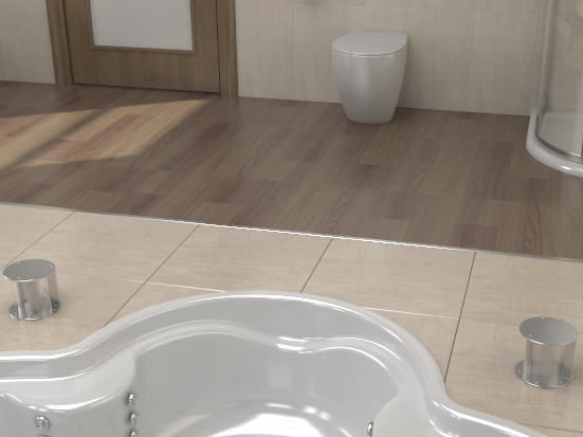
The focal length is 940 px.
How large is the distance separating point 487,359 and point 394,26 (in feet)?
8.33

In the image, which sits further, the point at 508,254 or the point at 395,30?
the point at 395,30

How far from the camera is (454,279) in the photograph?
2991 mm

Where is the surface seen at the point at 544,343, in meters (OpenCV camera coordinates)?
(0.64, 0.32, 2.35)

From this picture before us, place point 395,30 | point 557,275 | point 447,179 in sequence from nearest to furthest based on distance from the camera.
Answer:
point 557,275 → point 447,179 → point 395,30

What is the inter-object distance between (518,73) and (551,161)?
31.2 inches

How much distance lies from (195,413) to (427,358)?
0.80 metres

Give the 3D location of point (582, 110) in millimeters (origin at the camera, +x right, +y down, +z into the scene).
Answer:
(1185, -438, 3828)

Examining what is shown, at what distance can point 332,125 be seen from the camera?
456cm

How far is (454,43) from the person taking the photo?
15.3ft

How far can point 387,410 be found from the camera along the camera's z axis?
240 centimetres

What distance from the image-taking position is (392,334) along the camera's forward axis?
265 centimetres

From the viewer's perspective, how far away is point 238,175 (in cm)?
392

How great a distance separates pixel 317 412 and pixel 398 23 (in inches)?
95.7

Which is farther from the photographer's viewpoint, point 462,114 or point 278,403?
point 462,114

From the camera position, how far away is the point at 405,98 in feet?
15.8

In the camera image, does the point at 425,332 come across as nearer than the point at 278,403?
Yes

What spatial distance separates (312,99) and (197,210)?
158 cm

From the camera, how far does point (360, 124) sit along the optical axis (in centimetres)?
457

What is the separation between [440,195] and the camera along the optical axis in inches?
145

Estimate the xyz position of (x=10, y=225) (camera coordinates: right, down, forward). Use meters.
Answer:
(-1.02, 0.03, 3.44)

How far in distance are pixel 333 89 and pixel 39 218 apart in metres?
1.93

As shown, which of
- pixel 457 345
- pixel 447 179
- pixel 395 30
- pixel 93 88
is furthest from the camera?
pixel 93 88
